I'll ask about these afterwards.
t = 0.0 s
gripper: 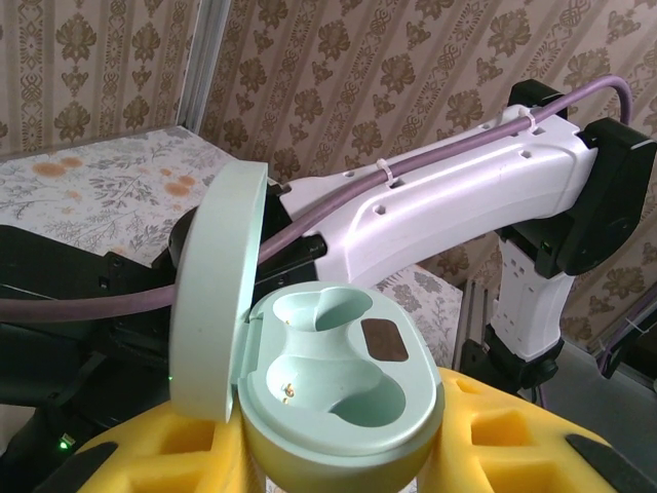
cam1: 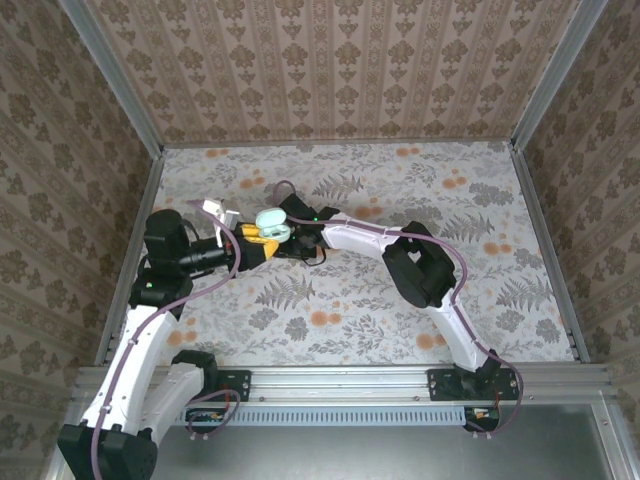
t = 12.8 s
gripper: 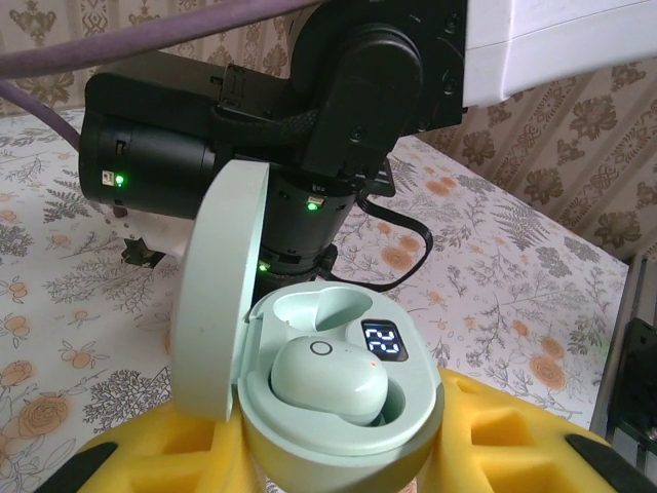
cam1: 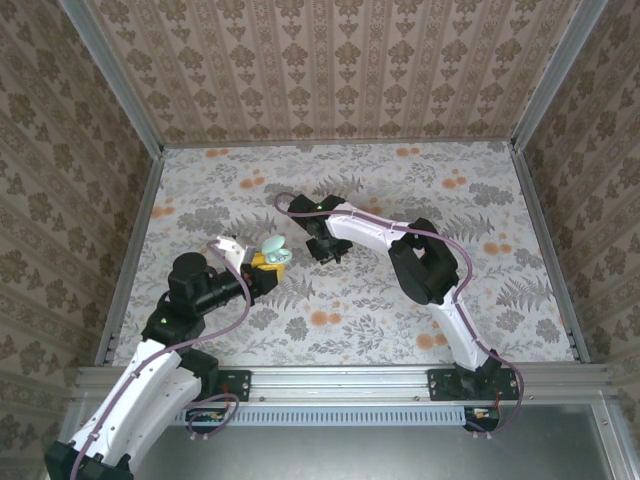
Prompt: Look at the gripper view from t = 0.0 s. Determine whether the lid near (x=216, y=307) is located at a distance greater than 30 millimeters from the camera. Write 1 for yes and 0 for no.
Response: 1

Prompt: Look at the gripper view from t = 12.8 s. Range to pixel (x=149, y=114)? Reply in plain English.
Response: It's roughly 162 millimeters from the lens.

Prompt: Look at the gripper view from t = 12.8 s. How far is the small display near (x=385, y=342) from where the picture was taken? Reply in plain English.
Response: About 86 millimeters.

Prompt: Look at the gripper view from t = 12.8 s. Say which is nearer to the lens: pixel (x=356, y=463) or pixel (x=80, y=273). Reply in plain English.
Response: Pixel (x=356, y=463) is closest.

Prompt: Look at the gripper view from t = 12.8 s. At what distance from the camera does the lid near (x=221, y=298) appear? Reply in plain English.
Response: Maybe 58 millimeters.

